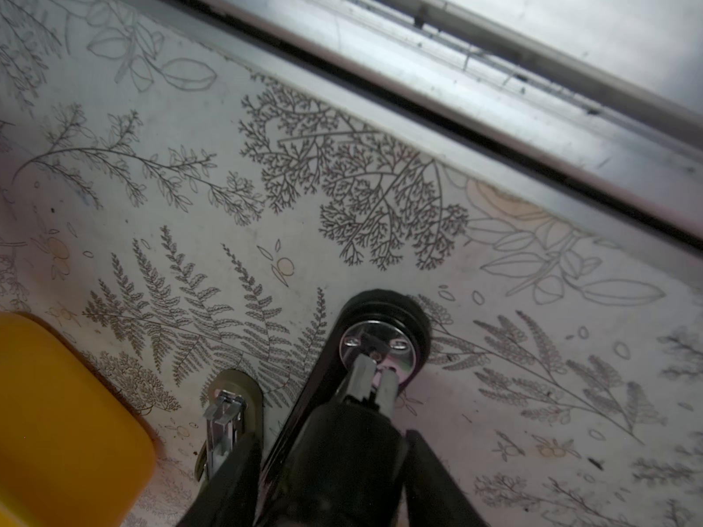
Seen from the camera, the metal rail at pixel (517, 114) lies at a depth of 0.084 metres.
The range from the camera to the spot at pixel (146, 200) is 0.119 metres.
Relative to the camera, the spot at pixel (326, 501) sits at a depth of 0.059 metres.
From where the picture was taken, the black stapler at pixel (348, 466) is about 0.062 metres away.
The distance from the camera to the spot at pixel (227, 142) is 0.103 metres.
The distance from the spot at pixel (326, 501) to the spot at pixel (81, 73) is 0.152 metres.
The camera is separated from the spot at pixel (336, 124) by 0.094 metres.
